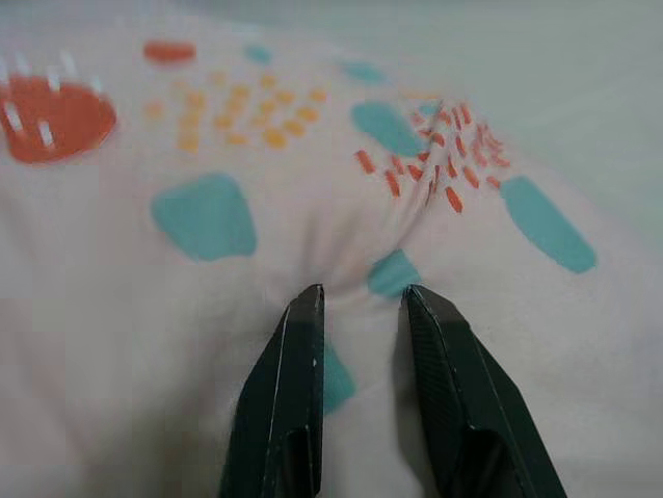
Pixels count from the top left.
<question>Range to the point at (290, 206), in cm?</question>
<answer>The depth is 11.2 centimeters.</answer>
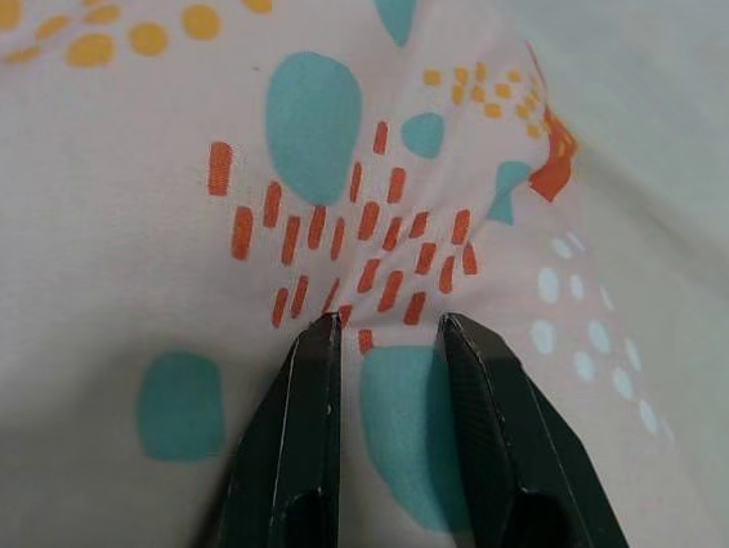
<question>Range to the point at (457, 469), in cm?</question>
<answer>The depth is 9.7 centimeters.</answer>
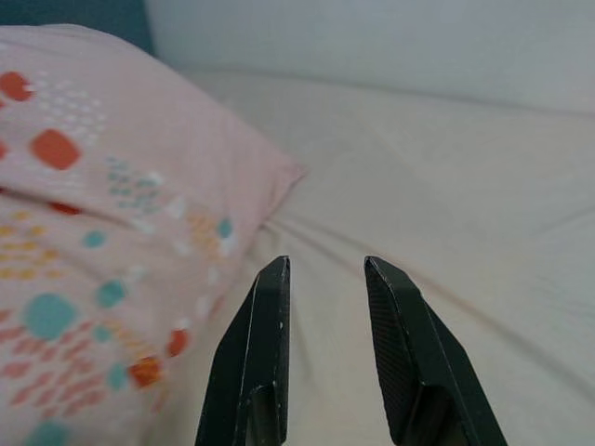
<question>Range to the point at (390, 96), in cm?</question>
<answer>The depth is 87.0 centimeters.</answer>
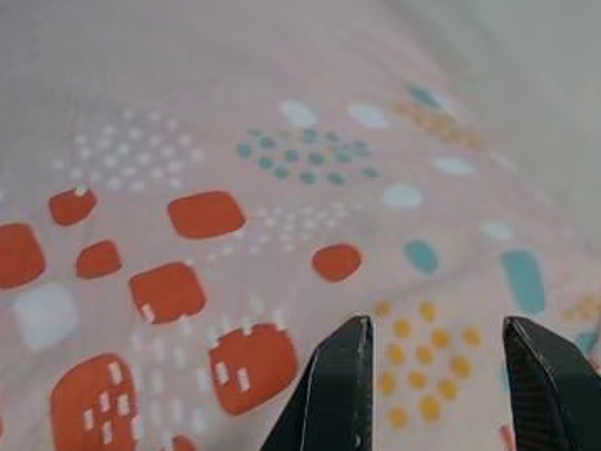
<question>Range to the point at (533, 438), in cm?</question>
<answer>The depth is 8.9 centimeters.</answer>
